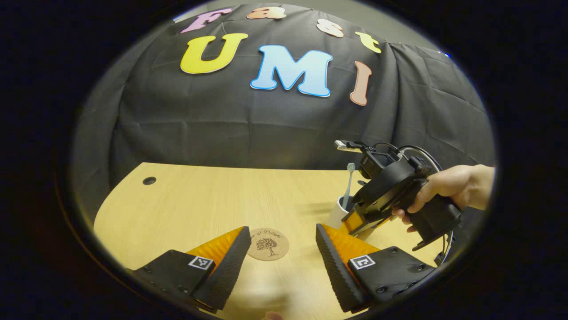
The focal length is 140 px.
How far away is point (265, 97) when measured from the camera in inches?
25.56

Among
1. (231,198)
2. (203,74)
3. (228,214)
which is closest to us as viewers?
(228,214)

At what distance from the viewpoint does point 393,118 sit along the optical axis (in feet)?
2.717

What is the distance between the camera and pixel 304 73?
0.632 m

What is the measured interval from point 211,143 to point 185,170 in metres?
0.214

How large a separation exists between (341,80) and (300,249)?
92.9 cm

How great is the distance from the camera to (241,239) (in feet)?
0.366

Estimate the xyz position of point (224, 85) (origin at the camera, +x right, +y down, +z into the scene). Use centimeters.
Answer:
(-30.0, -45.4, 57.4)

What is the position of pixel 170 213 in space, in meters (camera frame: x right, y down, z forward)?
(-0.321, 0.159, 0.284)

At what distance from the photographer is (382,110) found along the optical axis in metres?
0.813

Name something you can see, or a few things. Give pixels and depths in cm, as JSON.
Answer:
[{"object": "cup", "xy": [337, 212], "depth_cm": 28.5}, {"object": "light wooden desk", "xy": [213, 200], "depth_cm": 39.6}, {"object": "round cork coaster", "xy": [268, 243], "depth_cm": 27.8}]

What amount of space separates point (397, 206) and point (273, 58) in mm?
869

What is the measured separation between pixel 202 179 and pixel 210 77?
1.917 feet

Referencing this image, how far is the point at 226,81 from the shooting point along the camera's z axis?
56.9cm

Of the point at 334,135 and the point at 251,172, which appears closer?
the point at 251,172

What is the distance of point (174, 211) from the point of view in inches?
11.61

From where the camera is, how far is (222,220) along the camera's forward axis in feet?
1.068
